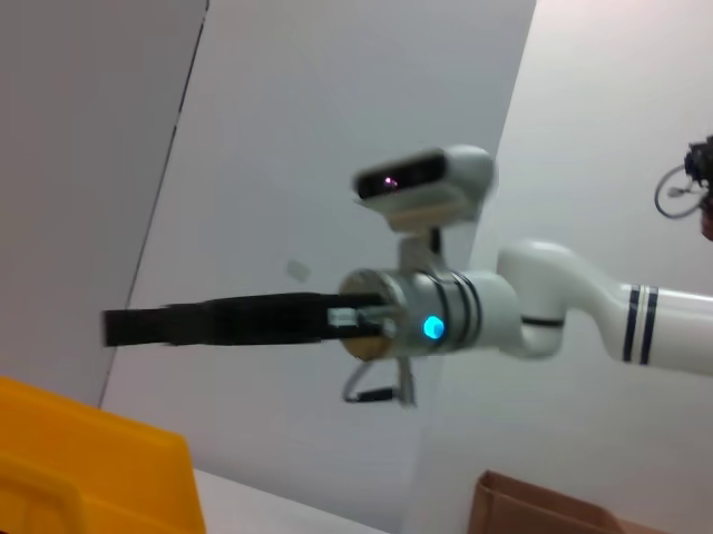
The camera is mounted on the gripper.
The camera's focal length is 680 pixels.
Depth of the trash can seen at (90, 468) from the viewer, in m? around 0.503m
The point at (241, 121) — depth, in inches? around 34.7in
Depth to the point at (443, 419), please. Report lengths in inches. around 102.3in
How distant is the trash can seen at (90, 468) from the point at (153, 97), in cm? around 48.2cm
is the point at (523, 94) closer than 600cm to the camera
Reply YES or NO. YES
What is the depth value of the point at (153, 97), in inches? around 32.5in
